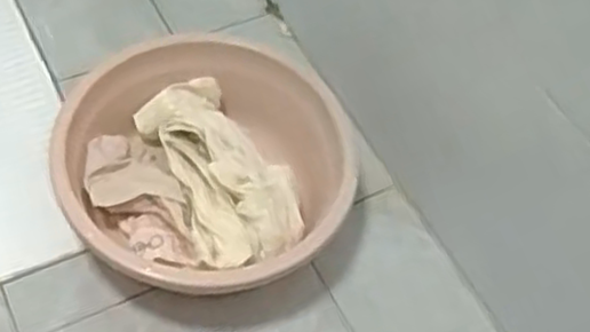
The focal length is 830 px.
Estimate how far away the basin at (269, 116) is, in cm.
87.7
